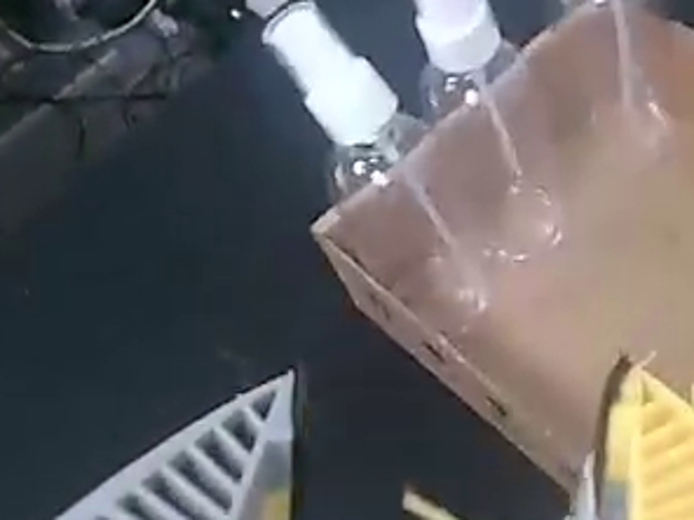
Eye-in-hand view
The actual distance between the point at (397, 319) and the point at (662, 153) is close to 13 cm.
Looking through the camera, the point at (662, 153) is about 41 cm away.
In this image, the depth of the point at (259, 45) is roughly 52 cm.
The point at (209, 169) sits 48 cm from the camera.
